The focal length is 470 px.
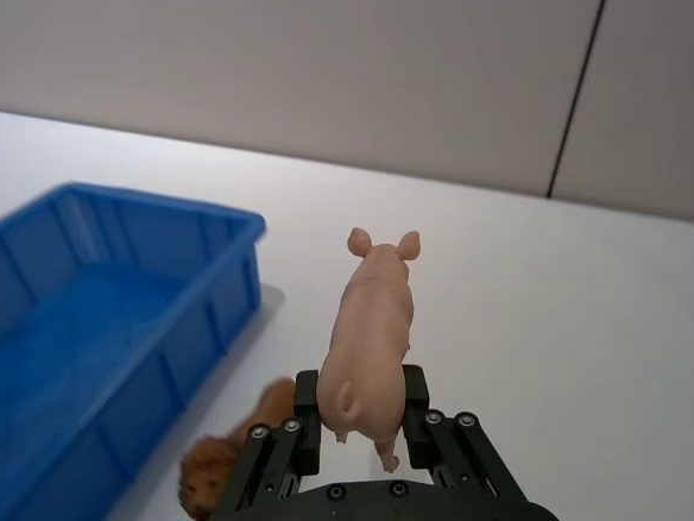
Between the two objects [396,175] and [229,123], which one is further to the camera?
[229,123]

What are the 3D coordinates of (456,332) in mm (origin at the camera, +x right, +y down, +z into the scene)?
(79, 52, 336)

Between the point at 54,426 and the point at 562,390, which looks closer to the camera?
the point at 54,426

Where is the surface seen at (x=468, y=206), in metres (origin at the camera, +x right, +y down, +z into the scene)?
(0.123, -0.054, 0.472)

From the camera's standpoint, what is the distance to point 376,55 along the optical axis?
0.471 metres

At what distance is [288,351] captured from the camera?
12.69 inches

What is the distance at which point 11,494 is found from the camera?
168 mm

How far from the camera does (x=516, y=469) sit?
252 millimetres

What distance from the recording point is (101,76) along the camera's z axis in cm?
59.9

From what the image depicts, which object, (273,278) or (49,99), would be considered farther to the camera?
(49,99)

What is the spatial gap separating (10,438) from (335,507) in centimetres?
24.8

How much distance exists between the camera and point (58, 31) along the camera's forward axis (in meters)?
0.581

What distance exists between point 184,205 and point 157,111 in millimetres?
332

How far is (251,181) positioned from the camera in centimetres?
51.8

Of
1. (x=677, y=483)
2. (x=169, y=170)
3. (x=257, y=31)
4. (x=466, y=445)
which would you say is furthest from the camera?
(x=169, y=170)

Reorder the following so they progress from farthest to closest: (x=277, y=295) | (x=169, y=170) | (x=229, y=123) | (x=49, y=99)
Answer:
1. (x=49, y=99)
2. (x=229, y=123)
3. (x=169, y=170)
4. (x=277, y=295)

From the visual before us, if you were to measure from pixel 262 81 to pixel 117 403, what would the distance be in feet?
1.361

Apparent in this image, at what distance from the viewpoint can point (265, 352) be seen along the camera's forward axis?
0.321 m

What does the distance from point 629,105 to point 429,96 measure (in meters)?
0.181

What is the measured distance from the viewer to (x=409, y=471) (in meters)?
0.253

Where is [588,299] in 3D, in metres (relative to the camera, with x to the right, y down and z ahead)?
(0.188, 0.030, 0.363)

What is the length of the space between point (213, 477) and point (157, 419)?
0.095m

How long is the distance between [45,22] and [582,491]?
734 millimetres
